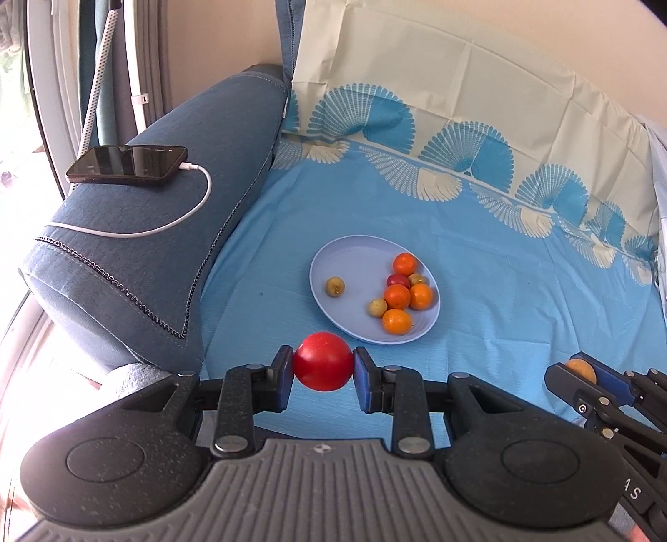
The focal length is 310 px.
Operator: how far between the red tomato at column 323, row 367 and the pale blue plate at column 334, row 260
(Unit: cm) Tell me briefly.
Robot: I'd say 35.1 cm.
Operator: Guess how far the blue sheet at column 521, row 292 is from the lens. (Unit: cm) Tell me briefly.
Robot: It's 51.4 cm away.
Operator: Would you say the pale blue plate at column 334, row 260 or the red tomato at column 323, row 367 is farther from the camera? Tell me briefly.
Robot: The pale blue plate.
Operator: Please compute the straight-line distance between the spot at pixel column 469, row 219 and the red fruit at column 398, row 280. (Unit: cm) Tell me briefly.
Robot: 30.5 cm or so.
Operator: Please determine how far apart the spot at pixel column 284, row 102 and the blue sheet at column 521, row 292 are. (Unit: cm) Tell me briefly.
Robot: Around 66.0 cm.
Operator: does the red fruit at column 398, row 280 sit further than 84 cm away from the lens
Robot: no
